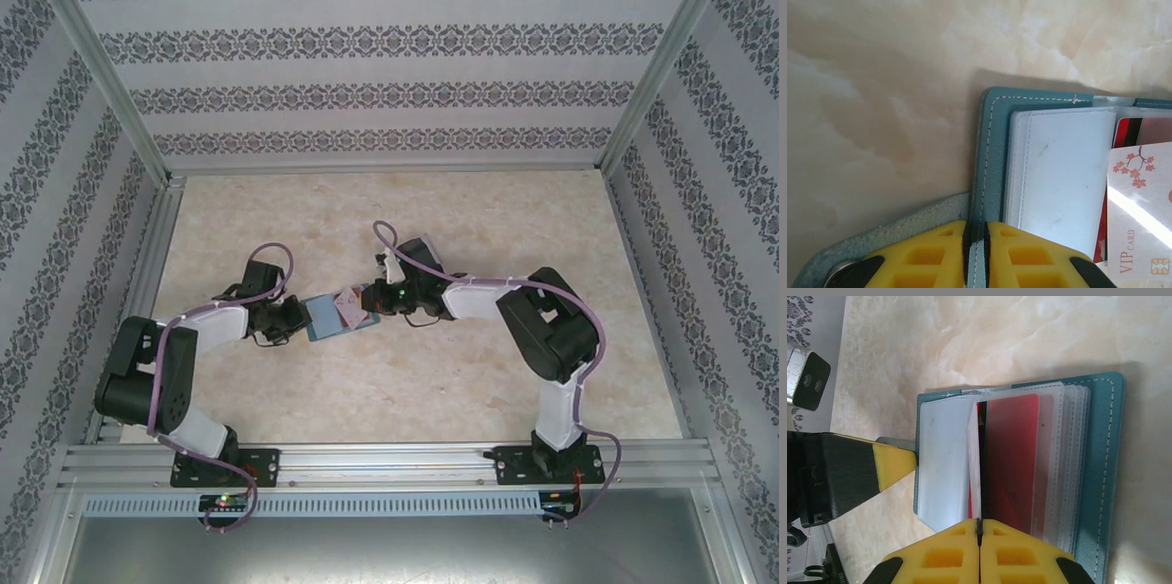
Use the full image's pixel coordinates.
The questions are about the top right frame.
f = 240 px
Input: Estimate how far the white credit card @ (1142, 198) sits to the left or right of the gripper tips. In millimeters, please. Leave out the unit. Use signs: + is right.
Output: 87
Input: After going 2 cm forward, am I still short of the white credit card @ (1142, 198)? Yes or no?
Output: yes
